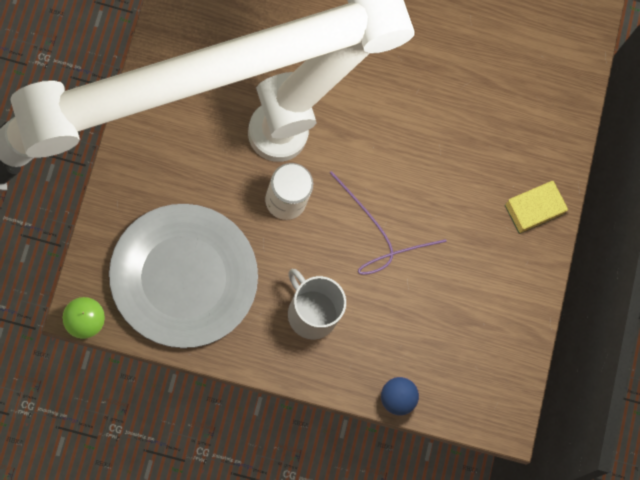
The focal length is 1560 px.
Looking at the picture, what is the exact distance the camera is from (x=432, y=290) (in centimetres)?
280.7

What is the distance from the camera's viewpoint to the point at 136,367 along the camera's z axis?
341.5 cm

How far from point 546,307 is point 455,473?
2.432ft

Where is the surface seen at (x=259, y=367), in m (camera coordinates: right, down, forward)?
(-0.106, 0.223, 2.729)

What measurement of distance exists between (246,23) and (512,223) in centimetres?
61.6

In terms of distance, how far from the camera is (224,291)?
2752mm

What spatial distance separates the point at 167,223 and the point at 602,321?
0.810 meters

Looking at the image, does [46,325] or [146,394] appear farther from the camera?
[146,394]

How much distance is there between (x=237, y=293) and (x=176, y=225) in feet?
0.536

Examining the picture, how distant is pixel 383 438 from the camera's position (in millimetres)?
3444

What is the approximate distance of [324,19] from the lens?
7.802ft

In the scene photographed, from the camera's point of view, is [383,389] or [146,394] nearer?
[383,389]

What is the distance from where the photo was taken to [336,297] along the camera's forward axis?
2730mm

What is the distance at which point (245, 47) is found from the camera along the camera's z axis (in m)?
2.359

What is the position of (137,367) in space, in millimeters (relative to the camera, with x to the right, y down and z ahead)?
(-400, 279, 3415)

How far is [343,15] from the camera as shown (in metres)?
2.380
